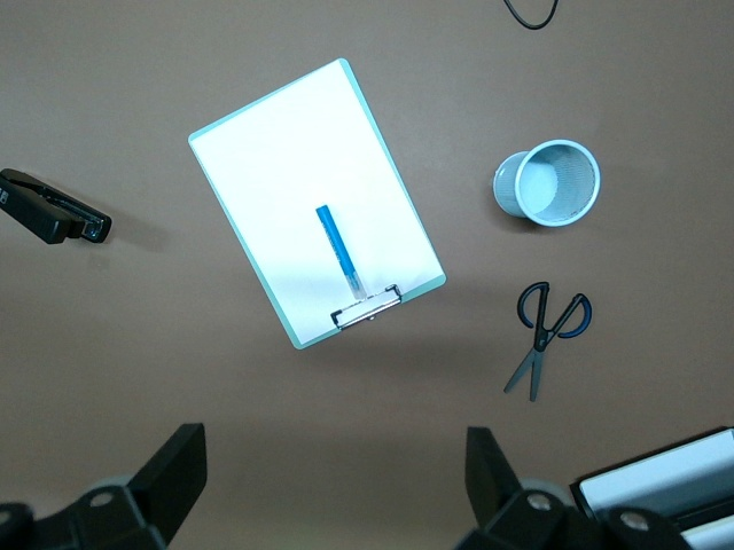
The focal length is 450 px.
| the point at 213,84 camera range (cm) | 54.7 |
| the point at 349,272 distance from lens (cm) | 57.0 |
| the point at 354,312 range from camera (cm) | 58.2 |
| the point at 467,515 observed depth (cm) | 63.0 |
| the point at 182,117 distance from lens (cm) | 55.4 |
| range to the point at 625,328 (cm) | 58.4 |
